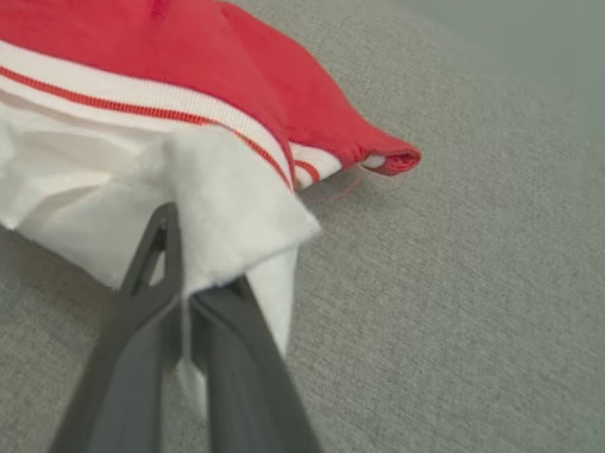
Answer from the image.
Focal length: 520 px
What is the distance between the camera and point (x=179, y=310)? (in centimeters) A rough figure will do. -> 8 centimeters
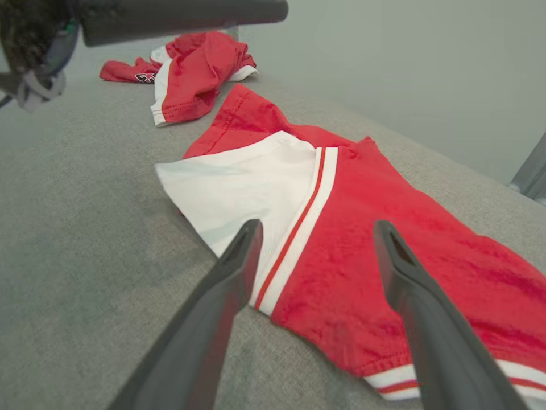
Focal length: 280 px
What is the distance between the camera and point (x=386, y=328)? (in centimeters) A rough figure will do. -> 14 centimeters
